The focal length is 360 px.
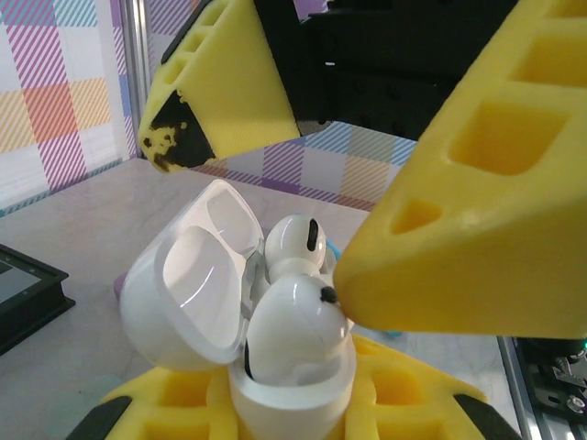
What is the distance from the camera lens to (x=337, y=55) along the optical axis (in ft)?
0.447

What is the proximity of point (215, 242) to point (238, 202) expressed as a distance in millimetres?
26

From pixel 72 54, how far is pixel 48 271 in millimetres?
445

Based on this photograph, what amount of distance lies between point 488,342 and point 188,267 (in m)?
0.453

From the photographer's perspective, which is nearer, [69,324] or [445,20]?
[445,20]

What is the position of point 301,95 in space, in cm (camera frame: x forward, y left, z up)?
(13.9, -0.5, 4.9)

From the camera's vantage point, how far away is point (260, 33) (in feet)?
0.390

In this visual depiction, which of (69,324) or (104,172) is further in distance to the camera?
(104,172)

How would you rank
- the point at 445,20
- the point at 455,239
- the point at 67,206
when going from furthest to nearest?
the point at 67,206, the point at 445,20, the point at 455,239

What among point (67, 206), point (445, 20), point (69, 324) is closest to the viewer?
point (445, 20)

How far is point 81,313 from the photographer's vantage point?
392mm

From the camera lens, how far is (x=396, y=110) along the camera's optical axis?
12.7cm

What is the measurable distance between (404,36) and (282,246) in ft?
0.252

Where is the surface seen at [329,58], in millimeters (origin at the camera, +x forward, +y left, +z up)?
(140, -16, 64)

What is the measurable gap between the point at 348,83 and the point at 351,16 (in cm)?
2.4

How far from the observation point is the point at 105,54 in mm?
701

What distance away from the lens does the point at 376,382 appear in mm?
66

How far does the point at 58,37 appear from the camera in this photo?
1.965 ft

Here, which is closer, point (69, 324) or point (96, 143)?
point (69, 324)

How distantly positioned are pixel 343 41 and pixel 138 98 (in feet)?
2.524

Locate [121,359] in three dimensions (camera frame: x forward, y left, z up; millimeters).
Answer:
(347, 162, -135)

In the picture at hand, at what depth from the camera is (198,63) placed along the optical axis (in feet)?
0.356

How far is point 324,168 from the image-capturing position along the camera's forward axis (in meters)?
0.752
